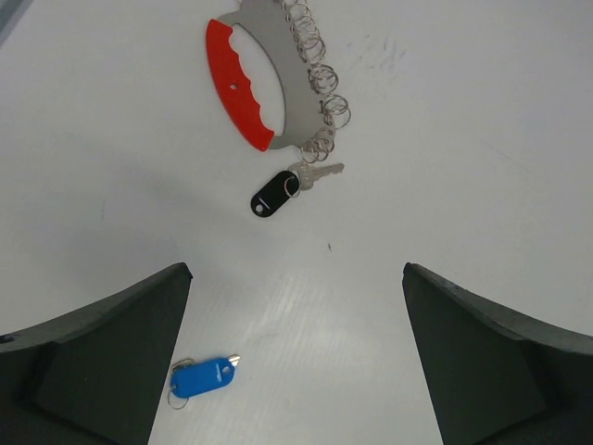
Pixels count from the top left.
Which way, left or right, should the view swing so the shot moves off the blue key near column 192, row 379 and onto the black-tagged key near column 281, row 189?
right
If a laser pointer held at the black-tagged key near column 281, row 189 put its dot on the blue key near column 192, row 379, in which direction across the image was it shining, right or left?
left
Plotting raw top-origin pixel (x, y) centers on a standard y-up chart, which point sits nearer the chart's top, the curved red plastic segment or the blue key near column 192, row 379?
the blue key
